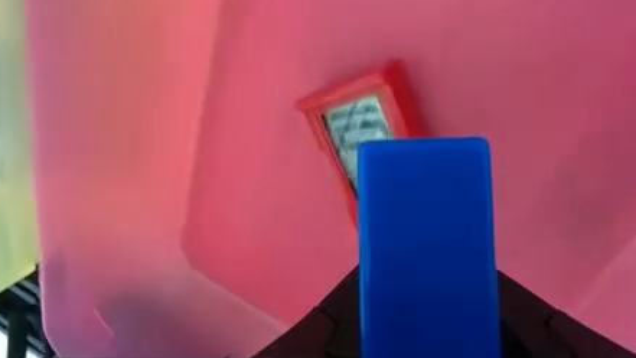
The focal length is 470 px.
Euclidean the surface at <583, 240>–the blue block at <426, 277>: 0.118 metres.
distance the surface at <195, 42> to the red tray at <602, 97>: 0.147 metres.
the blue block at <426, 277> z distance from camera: 0.062 metres.
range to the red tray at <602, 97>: 0.131 metres.
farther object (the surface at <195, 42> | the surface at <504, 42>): The surface at <195, 42>.
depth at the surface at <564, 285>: 0.161 metres.
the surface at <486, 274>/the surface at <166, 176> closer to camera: The surface at <486, 274>.
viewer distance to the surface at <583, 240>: 0.151 metres.
